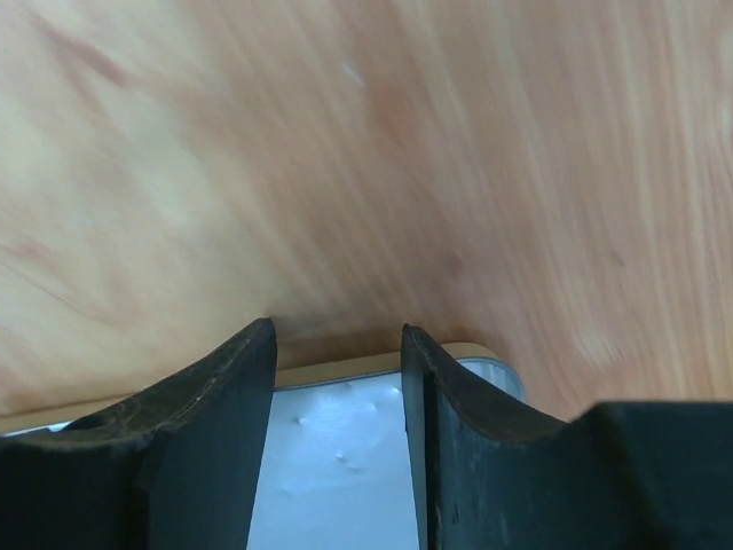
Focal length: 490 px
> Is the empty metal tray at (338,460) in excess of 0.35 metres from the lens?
No.
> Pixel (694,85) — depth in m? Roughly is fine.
0.14 metres or so.
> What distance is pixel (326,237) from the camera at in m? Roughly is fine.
Roughly 0.14 metres from the viewpoint.
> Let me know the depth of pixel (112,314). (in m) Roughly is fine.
The depth is 0.14 metres.
